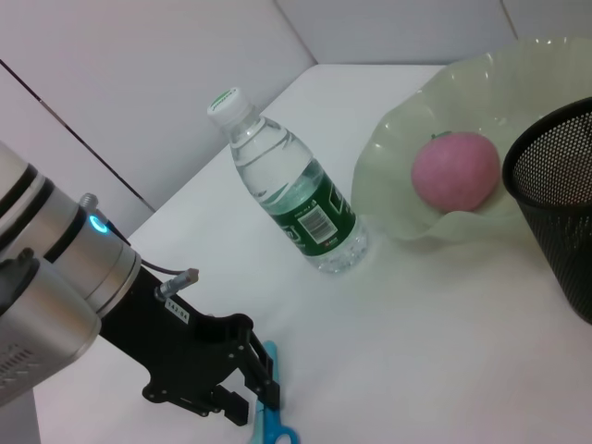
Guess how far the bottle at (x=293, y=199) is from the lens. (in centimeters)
44.2 centimeters
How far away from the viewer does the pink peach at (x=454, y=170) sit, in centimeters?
41.8 centimeters
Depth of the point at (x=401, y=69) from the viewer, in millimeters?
703 millimeters
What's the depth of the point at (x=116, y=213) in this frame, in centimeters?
85.2 centimeters
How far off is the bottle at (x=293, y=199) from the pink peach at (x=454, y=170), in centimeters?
12.4 centimeters
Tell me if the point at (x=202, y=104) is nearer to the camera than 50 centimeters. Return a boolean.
False
